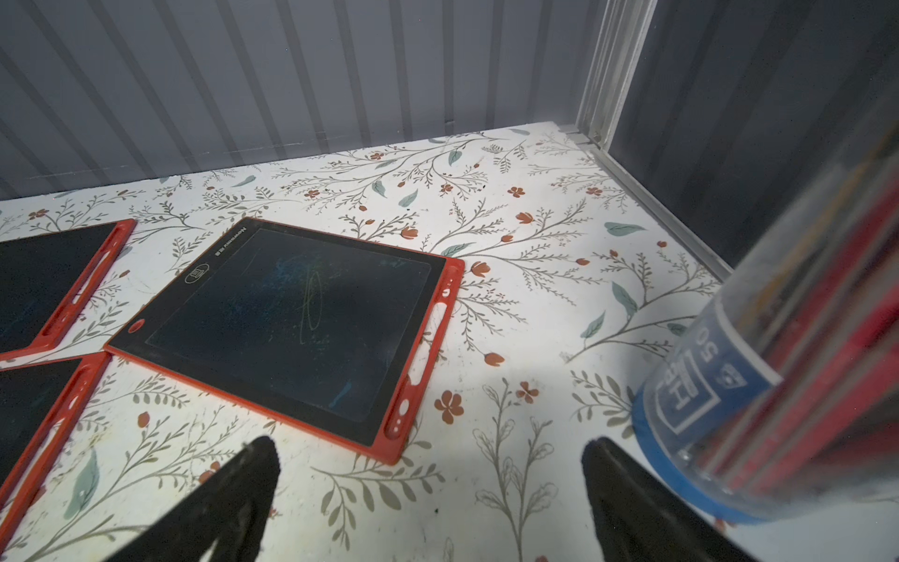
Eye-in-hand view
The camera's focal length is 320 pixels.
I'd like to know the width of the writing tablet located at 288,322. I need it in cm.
14.5 cm
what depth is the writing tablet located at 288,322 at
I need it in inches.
8.7 in
